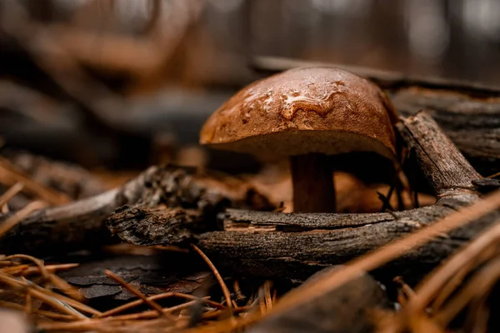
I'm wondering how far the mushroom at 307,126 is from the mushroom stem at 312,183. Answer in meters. 0.043 meters
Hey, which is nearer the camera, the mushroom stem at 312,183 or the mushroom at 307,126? the mushroom
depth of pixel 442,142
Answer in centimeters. 17.4 centimeters
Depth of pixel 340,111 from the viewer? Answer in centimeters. 15.8 centimeters
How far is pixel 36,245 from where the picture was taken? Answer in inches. 7.3 inches
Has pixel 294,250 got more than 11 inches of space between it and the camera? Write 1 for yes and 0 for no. 0
